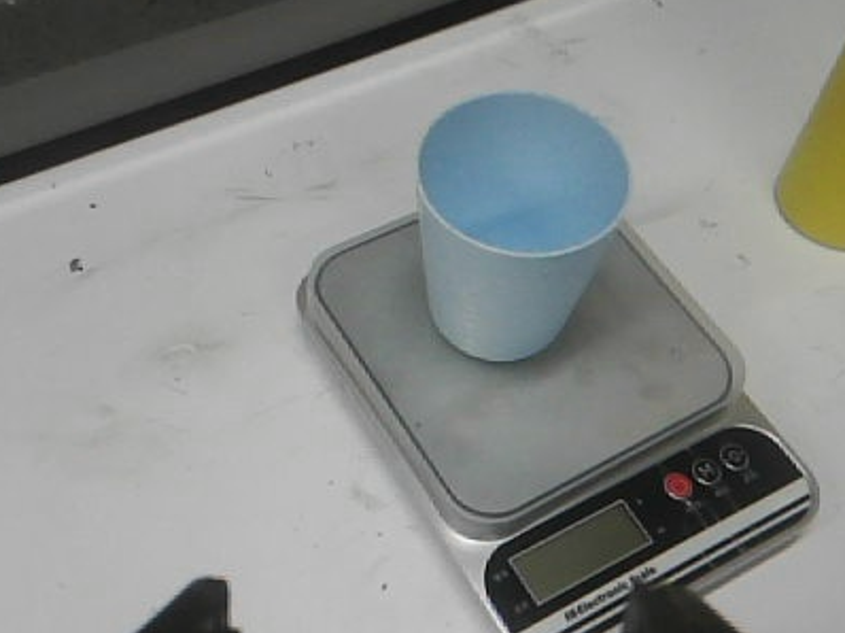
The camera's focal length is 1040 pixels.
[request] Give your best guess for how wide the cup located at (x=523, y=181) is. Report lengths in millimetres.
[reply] about 68 millimetres
